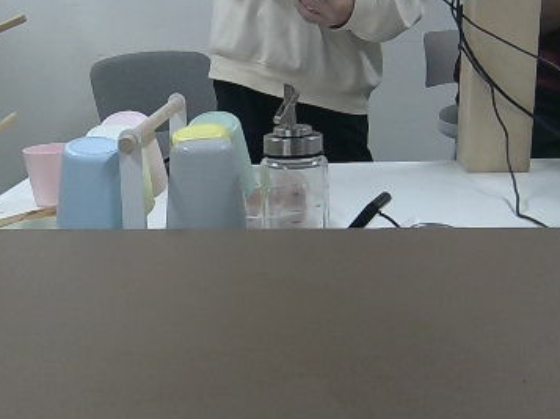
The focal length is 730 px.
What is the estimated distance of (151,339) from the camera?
39.9 cm

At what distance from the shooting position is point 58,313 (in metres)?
0.434

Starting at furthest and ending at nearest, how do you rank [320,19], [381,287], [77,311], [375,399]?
[320,19]
[381,287]
[77,311]
[375,399]

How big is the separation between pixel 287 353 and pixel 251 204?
33.9 centimetres

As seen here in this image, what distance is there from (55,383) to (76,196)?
0.973 feet

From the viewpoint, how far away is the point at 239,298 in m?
0.452

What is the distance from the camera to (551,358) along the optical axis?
37.8 centimetres

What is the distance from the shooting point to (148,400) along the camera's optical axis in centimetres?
33.8

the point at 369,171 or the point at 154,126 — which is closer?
the point at 154,126

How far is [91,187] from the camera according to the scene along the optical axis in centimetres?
62.0

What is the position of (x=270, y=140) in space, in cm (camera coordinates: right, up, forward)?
(-0.8, 5.9, 62.8)

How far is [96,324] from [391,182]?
2.521 ft

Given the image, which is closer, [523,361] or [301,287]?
[523,361]

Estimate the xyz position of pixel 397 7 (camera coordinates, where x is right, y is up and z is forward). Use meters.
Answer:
(0.225, 0.390, 1.436)

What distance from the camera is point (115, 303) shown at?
44.6cm

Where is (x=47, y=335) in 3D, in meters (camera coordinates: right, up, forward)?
(-0.132, -0.072, 0.406)

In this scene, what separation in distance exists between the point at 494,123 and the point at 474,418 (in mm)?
885

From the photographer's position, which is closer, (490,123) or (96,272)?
(96,272)

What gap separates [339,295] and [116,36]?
211.1 cm

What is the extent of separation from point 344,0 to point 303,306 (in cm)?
107.3

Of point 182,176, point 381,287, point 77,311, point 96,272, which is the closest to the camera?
point 77,311

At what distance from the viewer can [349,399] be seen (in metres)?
0.340

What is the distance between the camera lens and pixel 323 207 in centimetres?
64.5
